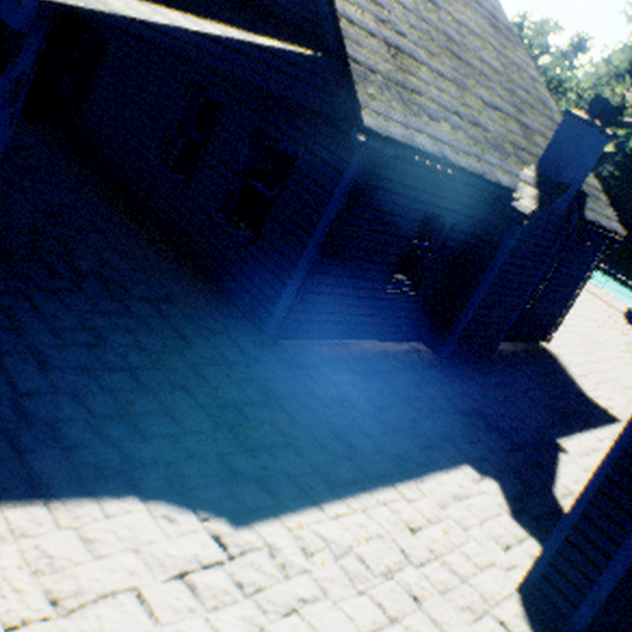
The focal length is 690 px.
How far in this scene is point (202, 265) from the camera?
453 inches

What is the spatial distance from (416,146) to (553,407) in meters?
6.71

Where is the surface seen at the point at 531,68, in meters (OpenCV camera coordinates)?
(5.04, -5.82, 15.21)

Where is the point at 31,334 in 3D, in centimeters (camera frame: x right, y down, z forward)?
(-300, 14, 794)

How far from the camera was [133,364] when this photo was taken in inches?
326

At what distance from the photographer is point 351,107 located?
8.88m

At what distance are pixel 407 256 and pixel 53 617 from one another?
27.7 feet

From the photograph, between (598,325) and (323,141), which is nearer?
(323,141)

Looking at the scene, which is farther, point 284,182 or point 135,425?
point 284,182

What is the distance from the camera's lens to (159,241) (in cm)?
1192

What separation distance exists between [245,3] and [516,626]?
9288 millimetres

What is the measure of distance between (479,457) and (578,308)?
16739 mm

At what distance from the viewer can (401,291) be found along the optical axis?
12097mm

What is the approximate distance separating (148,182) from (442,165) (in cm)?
539

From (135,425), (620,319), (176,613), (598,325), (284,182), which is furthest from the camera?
(620,319)

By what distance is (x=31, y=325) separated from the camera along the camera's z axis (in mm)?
8094

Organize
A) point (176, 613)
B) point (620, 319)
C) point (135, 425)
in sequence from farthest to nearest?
point (620, 319)
point (135, 425)
point (176, 613)

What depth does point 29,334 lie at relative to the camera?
7923 millimetres

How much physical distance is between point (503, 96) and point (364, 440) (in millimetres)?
7812

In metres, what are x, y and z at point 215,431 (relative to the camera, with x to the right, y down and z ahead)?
(-1.04, 1.21, 7.84)

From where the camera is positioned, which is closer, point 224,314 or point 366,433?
point 366,433

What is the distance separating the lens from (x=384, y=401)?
1039cm

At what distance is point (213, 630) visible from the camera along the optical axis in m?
5.58
